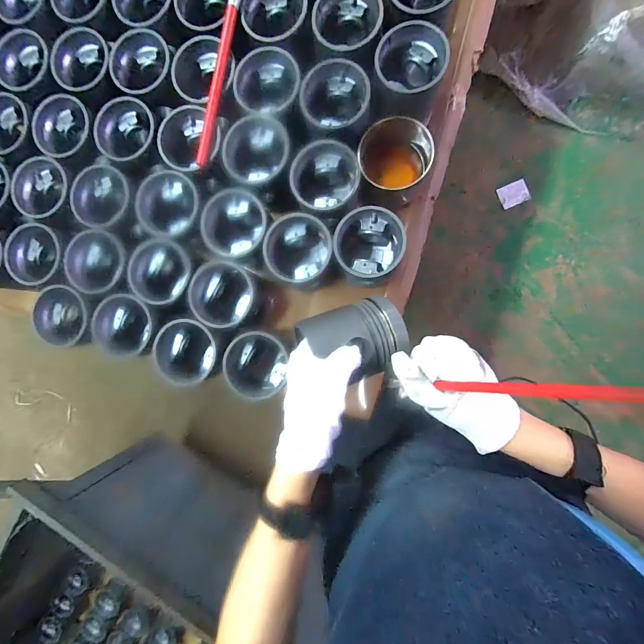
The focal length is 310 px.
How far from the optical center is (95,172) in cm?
45.7

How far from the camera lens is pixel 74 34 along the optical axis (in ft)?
1.49

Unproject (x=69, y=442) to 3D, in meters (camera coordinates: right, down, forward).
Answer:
(-1.359, 0.649, 1.653)

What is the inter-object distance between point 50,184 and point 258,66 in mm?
379

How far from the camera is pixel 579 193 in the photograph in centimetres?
123.7

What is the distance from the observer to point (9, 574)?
0.93 m

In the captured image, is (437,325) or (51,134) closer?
(51,134)

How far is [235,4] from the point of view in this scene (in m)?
0.40

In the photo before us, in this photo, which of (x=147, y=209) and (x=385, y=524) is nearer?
(x=385, y=524)

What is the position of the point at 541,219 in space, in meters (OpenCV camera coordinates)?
(0.936, -0.436, 1.309)

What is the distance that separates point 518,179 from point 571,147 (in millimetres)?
193

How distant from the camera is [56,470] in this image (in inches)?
64.31

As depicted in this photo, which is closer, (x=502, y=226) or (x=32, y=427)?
(x=502, y=226)

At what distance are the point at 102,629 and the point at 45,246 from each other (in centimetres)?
133.4

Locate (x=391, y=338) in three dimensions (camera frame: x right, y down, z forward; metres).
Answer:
(0.076, 0.018, 0.336)

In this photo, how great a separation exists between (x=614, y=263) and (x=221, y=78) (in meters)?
1.59

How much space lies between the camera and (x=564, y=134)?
116.9 centimetres

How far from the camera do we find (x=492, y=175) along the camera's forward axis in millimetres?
1223

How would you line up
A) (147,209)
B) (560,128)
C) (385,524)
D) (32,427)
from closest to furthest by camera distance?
(385,524), (147,209), (560,128), (32,427)

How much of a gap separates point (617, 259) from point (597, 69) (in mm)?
741

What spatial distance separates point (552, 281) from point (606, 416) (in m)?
0.57

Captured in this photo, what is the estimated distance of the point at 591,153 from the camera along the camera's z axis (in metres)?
1.19

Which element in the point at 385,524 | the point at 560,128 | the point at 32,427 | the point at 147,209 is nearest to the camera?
the point at 385,524
